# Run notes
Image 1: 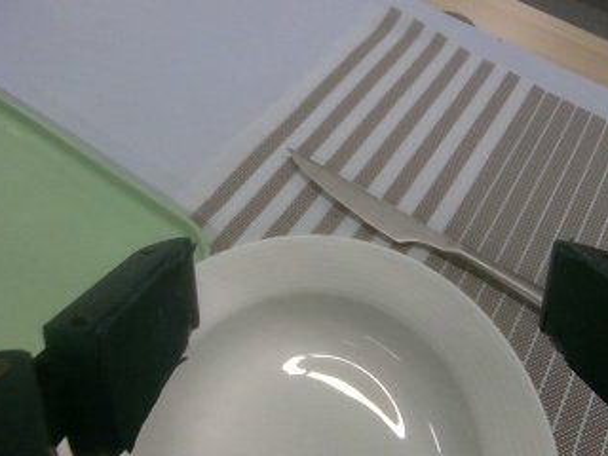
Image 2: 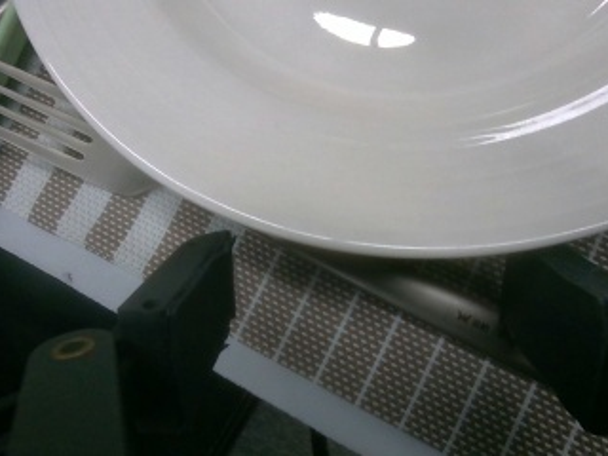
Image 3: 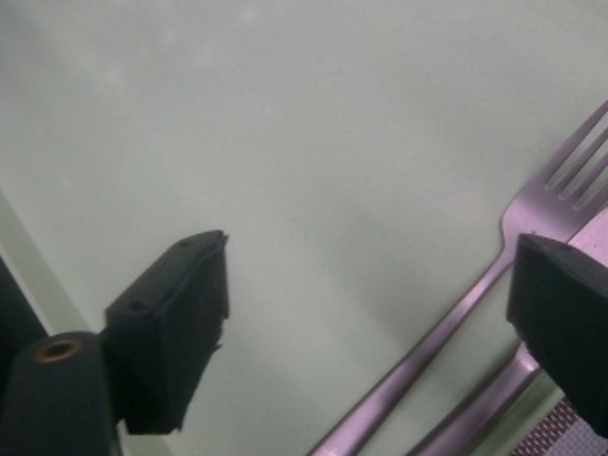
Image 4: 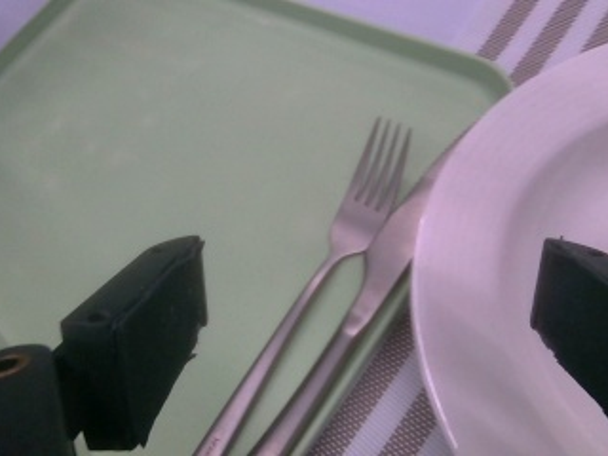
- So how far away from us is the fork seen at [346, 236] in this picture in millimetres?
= 195
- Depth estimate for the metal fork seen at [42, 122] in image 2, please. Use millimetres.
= 141
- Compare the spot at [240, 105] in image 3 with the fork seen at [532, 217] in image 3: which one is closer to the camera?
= fork seen at [532, 217] in image 3
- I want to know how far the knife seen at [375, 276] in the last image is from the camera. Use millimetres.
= 180
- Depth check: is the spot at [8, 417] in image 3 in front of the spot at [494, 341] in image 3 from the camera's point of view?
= Yes.
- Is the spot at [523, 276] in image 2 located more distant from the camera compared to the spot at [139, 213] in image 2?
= No.
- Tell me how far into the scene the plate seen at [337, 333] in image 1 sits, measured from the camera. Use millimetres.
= 218
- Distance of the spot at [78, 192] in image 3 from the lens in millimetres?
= 203
